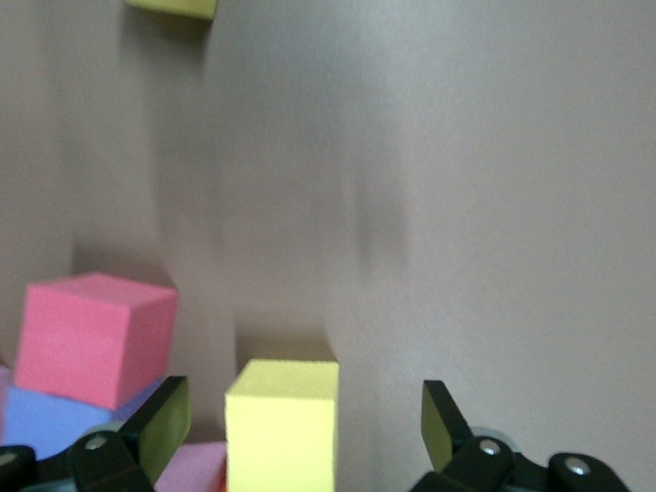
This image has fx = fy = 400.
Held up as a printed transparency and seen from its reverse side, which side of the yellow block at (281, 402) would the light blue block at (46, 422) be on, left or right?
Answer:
right
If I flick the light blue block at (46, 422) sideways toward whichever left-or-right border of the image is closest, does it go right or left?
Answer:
left
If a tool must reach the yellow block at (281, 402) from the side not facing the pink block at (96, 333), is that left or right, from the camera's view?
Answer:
right
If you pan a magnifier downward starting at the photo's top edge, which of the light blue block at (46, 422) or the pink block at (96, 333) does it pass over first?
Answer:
the pink block
